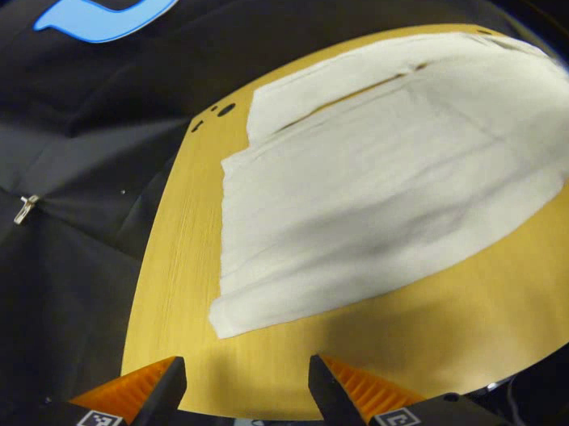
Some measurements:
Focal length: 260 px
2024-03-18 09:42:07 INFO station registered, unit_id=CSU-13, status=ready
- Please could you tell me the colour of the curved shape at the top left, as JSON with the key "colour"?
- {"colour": "blue"}
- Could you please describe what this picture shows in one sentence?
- A pale piece of fabric lies spread on a yellowish wooden-looking surface, with dark material behind it and two orange-and-black gripper fingers at the bottom edge.
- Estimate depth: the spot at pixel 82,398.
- 5.5cm.
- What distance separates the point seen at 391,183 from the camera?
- 21.3cm.
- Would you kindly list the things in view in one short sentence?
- I can see a pale cloth, a yellowish tabletop, dark fabric with a blue shape on it, and two gripper fingers.
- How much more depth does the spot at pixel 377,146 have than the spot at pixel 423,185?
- 5.6cm.
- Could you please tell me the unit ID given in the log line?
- It is CSU-13.
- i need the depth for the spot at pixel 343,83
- 38.4cm.
